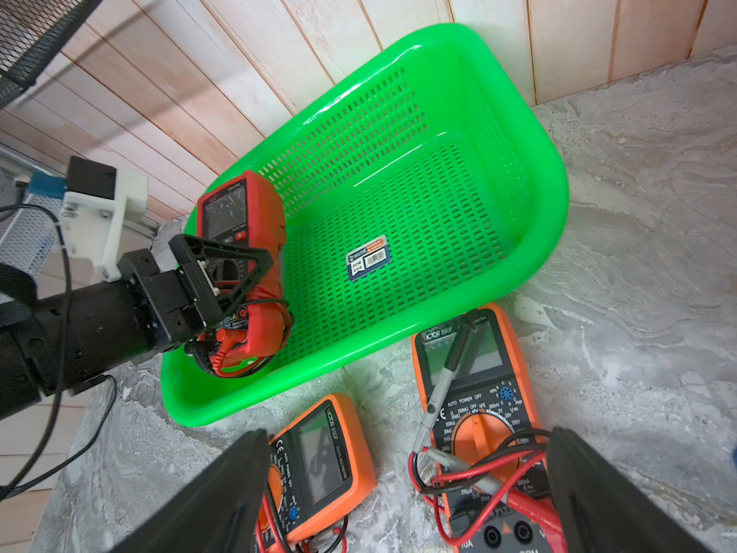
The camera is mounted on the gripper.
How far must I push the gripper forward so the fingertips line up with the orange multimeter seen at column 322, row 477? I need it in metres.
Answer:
0.088 m.
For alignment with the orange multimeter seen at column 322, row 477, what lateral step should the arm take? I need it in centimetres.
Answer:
Left 7.0 cm.
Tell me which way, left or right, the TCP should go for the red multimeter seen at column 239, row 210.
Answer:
Left.
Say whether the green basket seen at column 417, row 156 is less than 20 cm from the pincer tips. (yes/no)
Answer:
No.
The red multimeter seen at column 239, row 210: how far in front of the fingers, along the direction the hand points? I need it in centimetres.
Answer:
23.4 cm.
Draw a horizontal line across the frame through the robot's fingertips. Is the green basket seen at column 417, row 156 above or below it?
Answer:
Above.
